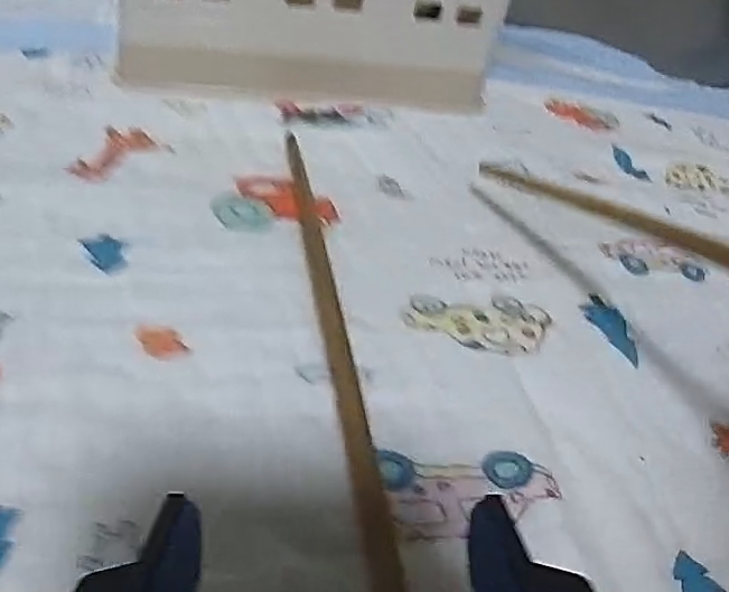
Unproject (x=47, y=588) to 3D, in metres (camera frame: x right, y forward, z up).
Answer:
(-0.070, 0.131, -0.064)

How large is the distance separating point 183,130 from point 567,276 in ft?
0.558

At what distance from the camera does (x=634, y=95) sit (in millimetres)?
443

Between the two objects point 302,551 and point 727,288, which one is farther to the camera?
point 727,288

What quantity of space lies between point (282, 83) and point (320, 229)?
0.111 m

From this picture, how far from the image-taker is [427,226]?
0.263 m

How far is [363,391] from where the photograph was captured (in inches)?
7.64

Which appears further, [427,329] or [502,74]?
[502,74]

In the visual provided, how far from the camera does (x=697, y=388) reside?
0.223 meters

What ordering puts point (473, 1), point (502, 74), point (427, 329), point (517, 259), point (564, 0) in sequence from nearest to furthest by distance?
point (427, 329)
point (517, 259)
point (473, 1)
point (502, 74)
point (564, 0)

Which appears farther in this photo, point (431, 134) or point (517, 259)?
point (431, 134)

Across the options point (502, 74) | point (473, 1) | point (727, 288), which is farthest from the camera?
point (502, 74)

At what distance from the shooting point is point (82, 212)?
0.232 m

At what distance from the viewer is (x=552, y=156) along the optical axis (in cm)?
33.4

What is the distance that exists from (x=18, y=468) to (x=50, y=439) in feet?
0.039

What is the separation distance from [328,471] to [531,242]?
0.139m

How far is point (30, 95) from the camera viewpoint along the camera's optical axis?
291mm

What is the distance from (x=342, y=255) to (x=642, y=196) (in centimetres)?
17.0

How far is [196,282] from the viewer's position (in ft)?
0.705

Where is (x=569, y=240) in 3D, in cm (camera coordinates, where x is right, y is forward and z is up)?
(8.4, 27.6, 2.4)

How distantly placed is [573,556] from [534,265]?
122mm

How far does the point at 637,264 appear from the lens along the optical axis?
0.275 metres

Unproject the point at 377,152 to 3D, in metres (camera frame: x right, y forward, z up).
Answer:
(0.006, 0.298, 0.063)
